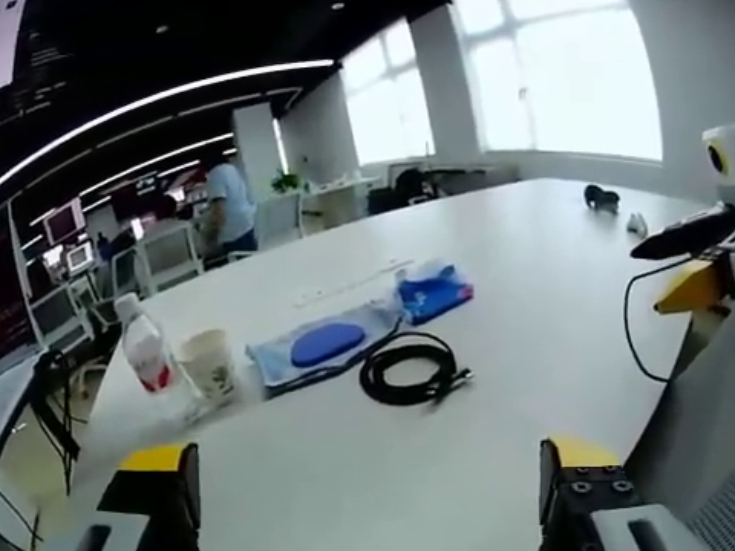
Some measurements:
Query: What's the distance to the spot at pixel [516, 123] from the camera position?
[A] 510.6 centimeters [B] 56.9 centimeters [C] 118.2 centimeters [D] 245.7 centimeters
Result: D
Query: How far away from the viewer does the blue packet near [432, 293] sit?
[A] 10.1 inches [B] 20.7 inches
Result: B
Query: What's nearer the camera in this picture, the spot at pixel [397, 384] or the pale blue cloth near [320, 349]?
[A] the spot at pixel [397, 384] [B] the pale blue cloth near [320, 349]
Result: A
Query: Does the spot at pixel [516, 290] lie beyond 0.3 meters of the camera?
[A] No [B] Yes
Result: B
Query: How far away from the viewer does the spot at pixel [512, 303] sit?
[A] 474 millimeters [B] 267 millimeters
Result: A
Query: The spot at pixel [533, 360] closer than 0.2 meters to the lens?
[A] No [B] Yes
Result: A
